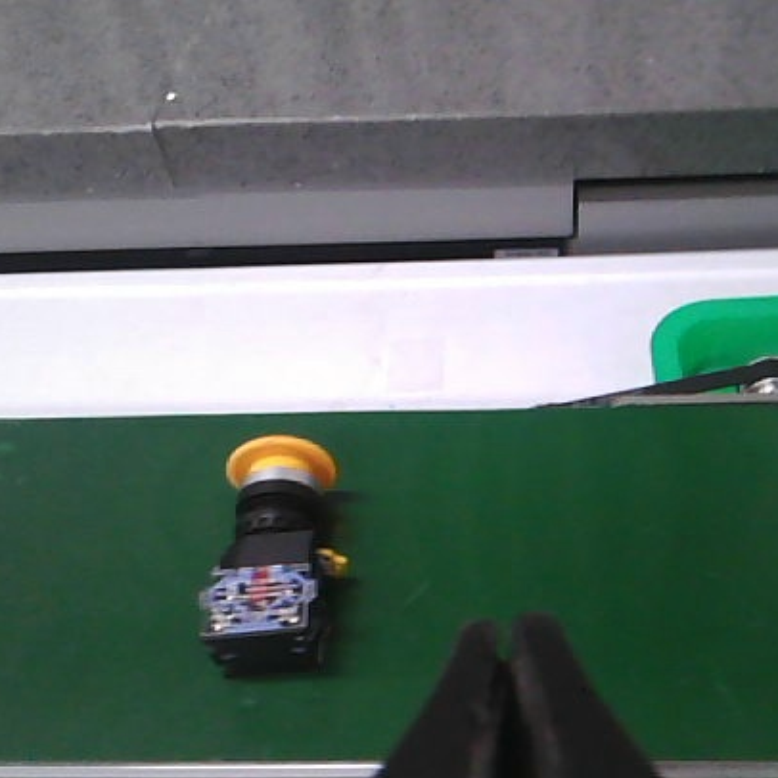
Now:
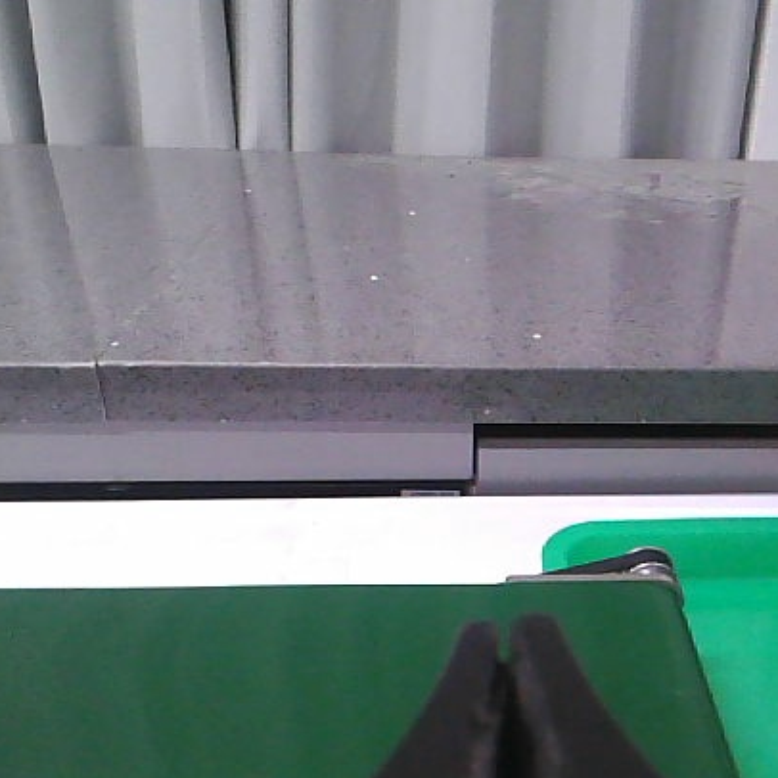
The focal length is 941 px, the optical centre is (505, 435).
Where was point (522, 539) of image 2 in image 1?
[628, 318]
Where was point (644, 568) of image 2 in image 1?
[767, 384]
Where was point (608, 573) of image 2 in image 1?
[726, 389]
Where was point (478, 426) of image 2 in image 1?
[579, 182]
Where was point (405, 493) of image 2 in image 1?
[498, 254]
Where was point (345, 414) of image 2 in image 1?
[430, 173]
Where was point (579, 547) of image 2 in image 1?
[694, 330]
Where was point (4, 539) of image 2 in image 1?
[93, 318]
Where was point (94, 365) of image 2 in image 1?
[151, 127]
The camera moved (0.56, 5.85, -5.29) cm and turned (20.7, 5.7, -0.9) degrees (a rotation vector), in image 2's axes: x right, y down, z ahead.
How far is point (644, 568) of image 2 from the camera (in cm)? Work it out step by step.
Match in image 1: (767, 384)
Lens distortion: small
Corrected for the turn = (767, 384) rotated by (-20.7, -5.7, 0.9) degrees = (676, 734)
Disparity in y = 734 − 568 = 166 px
Pixels from centre = 734 − 435 = 299 px
Depth = (focal length × move down − pixels from centre × move ahead) / disparity = (941 × 5.85 − 299 × (-5.29)) / 166 = (5504.85 − (-1581.71)) / 166 = 7086.56 / 166 = 42.7 cm
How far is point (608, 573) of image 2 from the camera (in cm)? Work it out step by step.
Match in image 1: (726, 389)
Lens distortion: small
Corrected for the turn = (726, 389) rotated by (-20.7, -5.7, 0.9) degrees = (635, 740)
Disparity in y = 740 − 573 = 167 px
Pixels from centre = 740 − 435 = 305 px
Depth = (focal length × move down − pixels from centre × move ahead) / disparity = (941 × 5.85 − 305 × (-5.29)) / 167 = (5504.85 − (-1613.45)) / 167 = 7118.3 / 167 = 42.6 cm
